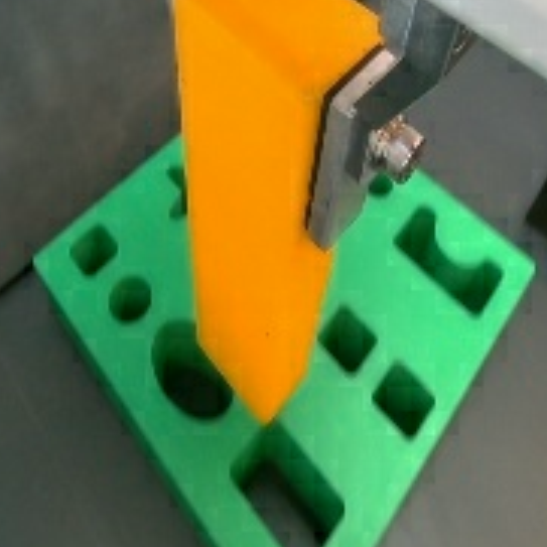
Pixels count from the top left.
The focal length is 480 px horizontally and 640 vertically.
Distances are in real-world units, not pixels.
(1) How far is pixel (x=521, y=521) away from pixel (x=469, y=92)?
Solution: ~0.301 meters.
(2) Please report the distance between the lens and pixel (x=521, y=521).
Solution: ~0.294 meters.
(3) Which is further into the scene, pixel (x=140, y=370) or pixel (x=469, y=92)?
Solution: Pixel (x=469, y=92).
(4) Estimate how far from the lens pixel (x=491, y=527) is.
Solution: ~0.291 meters.
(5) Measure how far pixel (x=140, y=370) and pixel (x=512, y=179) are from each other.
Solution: ~0.334 meters.
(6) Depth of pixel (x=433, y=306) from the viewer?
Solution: ~0.298 meters.
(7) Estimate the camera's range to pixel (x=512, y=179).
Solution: ~0.418 meters.
